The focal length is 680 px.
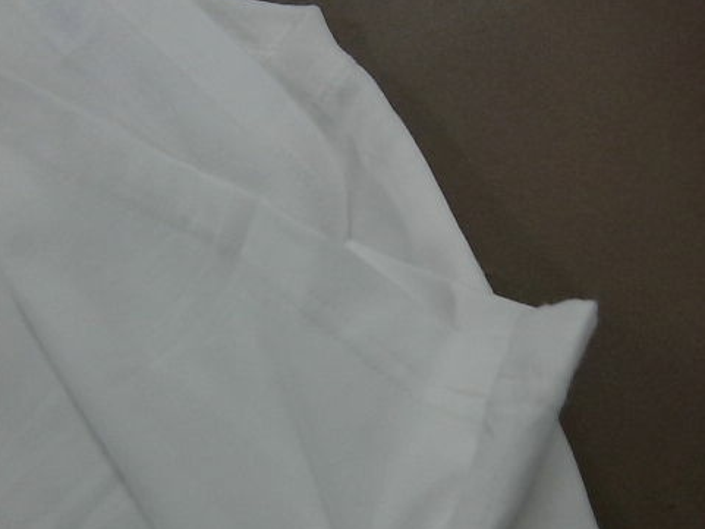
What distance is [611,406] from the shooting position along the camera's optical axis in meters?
0.21

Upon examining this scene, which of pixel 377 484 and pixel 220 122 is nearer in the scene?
pixel 377 484

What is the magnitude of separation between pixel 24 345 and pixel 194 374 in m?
0.06

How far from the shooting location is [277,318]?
215mm

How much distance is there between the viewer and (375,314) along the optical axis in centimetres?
20.6

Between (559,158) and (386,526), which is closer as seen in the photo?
(386,526)

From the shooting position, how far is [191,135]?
23.5 centimetres

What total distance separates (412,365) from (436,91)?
102 millimetres

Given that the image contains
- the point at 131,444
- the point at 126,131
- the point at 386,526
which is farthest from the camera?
the point at 126,131

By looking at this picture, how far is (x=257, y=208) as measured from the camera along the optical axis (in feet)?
0.74

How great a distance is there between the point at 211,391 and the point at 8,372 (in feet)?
0.24

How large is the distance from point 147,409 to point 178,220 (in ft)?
0.21

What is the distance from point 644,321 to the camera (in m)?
0.22

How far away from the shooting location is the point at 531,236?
0.749ft

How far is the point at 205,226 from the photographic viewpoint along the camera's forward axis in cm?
22.9

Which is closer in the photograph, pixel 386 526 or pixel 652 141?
pixel 386 526

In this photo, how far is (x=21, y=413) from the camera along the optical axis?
0.23 metres

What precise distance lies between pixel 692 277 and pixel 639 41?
0.08 metres

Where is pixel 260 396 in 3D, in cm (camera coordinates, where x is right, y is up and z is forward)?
(-2.9, -4.1, 20.9)

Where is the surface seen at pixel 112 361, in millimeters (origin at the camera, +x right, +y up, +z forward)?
(-79, -32, 223)

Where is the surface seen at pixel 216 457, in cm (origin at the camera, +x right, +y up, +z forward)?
(-4.2, -5.9, 20.7)

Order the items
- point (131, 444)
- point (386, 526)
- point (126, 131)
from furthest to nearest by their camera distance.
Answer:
point (126, 131) > point (131, 444) > point (386, 526)

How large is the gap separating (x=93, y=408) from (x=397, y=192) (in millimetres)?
121
